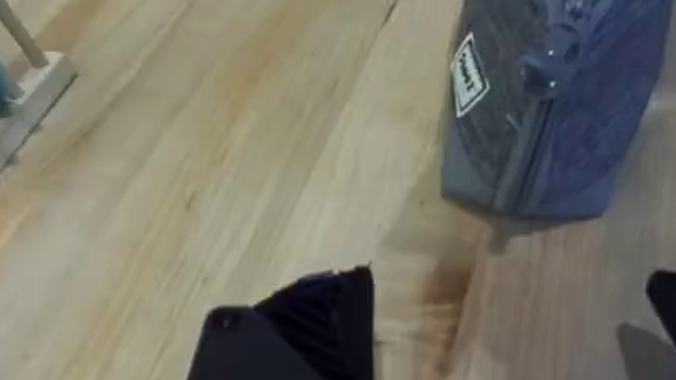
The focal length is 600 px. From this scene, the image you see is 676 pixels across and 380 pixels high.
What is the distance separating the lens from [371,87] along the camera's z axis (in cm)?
34.6

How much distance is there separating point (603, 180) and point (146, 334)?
21.1 cm

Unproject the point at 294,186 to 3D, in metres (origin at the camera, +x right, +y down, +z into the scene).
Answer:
(-0.021, -0.001, 0.308)

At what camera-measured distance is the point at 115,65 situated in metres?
0.392

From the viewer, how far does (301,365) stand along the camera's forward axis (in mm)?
137

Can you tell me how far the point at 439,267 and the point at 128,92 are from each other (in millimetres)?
221

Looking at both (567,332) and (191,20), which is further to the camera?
(191,20)

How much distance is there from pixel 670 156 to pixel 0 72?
343 millimetres

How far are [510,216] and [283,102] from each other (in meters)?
0.146

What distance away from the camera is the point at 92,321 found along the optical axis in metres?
0.276

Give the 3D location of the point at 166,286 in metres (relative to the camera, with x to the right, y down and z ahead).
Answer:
(-0.078, 0.045, 0.281)

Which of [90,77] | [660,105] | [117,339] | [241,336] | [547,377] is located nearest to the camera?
[241,336]

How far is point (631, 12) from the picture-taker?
9.36 inches

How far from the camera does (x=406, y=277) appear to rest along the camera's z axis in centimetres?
26.4

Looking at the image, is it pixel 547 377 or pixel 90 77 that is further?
pixel 90 77

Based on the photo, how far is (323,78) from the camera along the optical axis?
1.167 ft

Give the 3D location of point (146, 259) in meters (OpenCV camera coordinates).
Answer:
(-0.090, 0.034, 0.293)

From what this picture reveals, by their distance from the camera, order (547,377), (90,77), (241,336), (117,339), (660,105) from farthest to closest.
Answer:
(90,77), (660,105), (117,339), (547,377), (241,336)

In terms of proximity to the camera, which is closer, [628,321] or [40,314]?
[628,321]

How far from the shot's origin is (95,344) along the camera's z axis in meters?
0.267

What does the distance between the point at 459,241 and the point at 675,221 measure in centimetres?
9.6

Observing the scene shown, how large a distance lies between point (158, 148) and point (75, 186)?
4.7 centimetres

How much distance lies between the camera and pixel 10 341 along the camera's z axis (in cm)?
27.5
